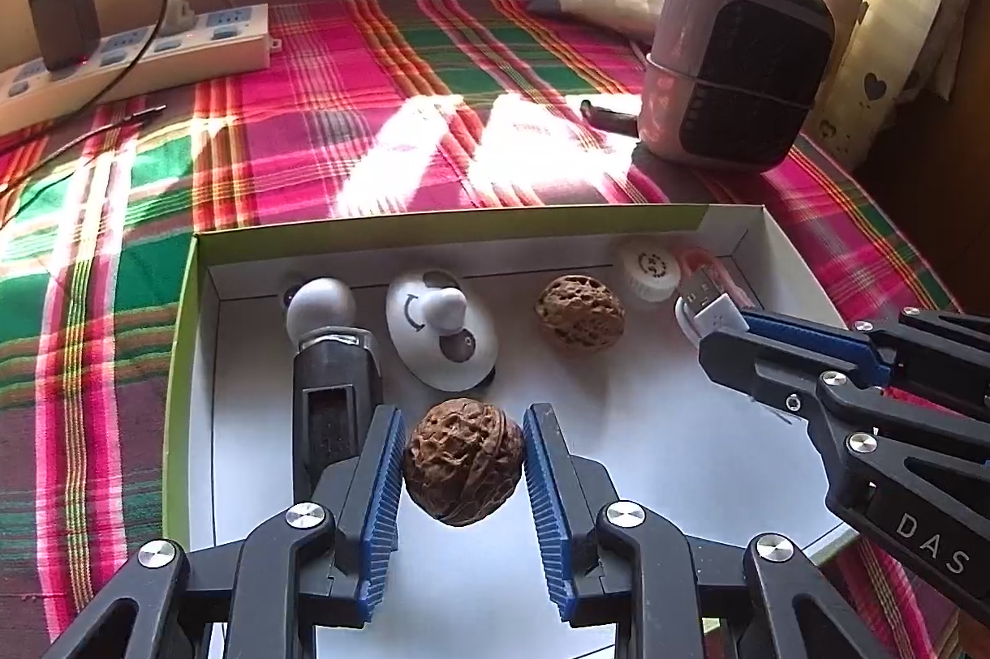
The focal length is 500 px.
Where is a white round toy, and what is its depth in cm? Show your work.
Pixel: (442, 328)
Opposite edges: (408, 272), (474, 387)
Apparent size = √((474 − 408)² + (387 − 272)²) = 133 px
True size ≈ 4.3 cm
Depth = focal length × true size / apparent size = 500 × 4.3 / 133 = 16.2 cm
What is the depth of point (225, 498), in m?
0.128
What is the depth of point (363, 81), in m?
0.293
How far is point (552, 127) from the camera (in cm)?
27.9
